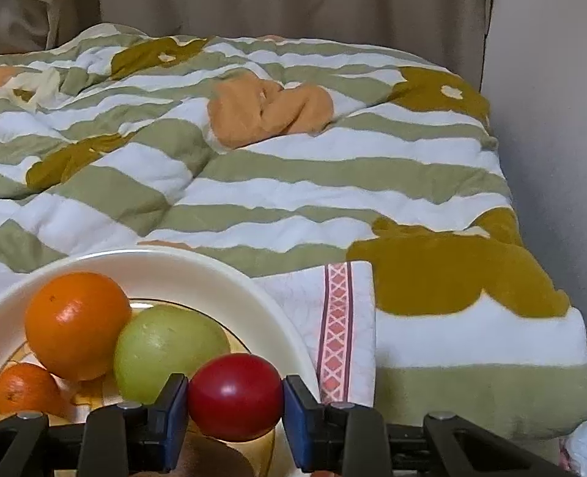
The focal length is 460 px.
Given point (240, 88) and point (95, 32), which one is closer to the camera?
point (240, 88)

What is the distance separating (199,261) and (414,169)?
19.51 inches

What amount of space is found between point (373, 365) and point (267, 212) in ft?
1.288

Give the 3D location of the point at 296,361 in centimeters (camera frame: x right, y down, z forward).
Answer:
(0.2, 5.6, 20.4)

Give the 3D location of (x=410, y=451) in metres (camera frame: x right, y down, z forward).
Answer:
(0.027, 0.045, 0.090)

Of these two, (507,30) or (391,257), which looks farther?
(507,30)

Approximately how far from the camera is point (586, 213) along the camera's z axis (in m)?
0.650

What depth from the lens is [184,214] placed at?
2.045 ft

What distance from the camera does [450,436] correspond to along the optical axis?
0.083m

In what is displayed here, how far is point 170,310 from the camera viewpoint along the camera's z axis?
0.657ft

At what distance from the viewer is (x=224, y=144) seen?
0.733 m

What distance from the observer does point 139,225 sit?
0.591m

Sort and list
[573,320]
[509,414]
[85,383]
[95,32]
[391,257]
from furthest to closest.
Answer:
[95,32], [391,257], [573,320], [509,414], [85,383]

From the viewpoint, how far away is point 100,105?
83.9 centimetres

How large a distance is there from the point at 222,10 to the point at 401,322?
1.132 m

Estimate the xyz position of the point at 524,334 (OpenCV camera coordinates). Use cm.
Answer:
(20.3, 7.7, 35.5)

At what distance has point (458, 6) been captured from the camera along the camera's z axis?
1067 mm

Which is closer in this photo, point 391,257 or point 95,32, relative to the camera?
point 391,257

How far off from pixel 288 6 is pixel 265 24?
88 millimetres

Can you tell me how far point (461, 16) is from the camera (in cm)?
106.0

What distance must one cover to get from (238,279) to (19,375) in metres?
0.123

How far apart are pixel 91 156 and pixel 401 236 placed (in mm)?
489

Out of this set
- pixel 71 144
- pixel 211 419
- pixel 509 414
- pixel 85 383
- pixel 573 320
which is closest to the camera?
pixel 211 419
